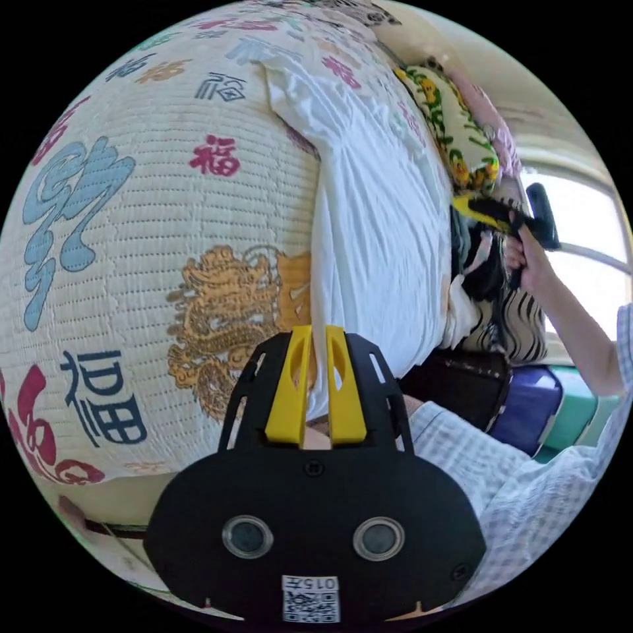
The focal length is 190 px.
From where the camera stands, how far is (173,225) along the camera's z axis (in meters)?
0.086

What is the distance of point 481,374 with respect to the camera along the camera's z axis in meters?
0.552

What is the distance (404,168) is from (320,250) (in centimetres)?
29.3

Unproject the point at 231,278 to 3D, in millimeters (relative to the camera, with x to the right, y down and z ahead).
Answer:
(-61, -32, 120)

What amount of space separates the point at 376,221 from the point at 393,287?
98 mm

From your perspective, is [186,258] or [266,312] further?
[266,312]

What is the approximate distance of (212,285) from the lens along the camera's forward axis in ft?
0.368

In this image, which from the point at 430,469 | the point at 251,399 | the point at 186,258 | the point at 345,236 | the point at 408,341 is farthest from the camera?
the point at 408,341

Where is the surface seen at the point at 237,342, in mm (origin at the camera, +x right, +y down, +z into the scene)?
(-60, 14, 129)

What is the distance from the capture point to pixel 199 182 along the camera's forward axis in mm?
88

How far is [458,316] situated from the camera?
0.560m

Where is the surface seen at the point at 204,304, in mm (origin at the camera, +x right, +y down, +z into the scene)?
(-76, -12, 110)

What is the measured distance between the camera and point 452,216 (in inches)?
22.48

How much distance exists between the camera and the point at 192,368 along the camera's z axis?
107 mm

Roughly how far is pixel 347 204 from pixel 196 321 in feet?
0.587

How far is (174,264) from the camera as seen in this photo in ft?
0.303

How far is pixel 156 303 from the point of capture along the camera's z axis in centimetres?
8.8

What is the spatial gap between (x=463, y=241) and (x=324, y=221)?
721 millimetres

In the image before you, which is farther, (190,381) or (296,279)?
(296,279)

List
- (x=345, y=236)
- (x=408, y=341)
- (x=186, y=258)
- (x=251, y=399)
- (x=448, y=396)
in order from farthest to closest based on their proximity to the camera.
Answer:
(x=448, y=396)
(x=408, y=341)
(x=345, y=236)
(x=186, y=258)
(x=251, y=399)

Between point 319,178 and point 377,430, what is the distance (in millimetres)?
205

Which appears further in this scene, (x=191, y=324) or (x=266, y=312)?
(x=266, y=312)

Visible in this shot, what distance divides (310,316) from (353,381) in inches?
3.96
